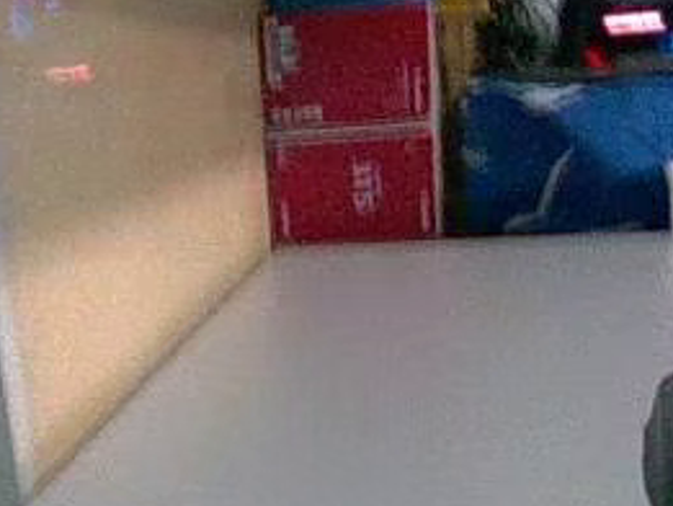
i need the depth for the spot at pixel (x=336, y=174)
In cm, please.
94 cm
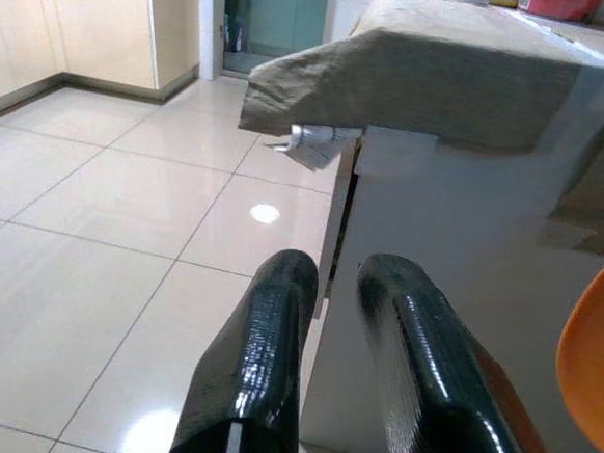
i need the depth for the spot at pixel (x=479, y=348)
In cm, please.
7 cm
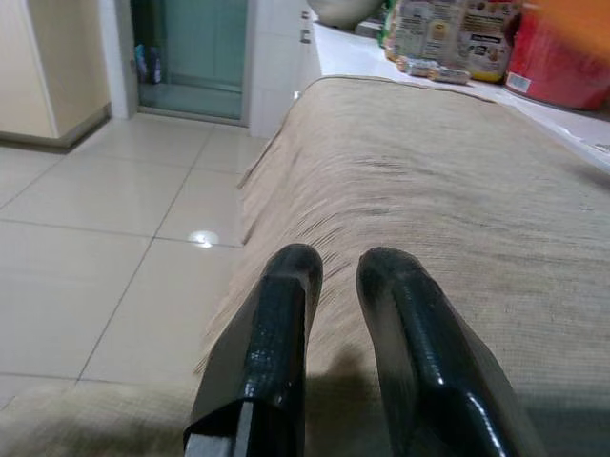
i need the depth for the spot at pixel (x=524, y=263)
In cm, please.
14 cm
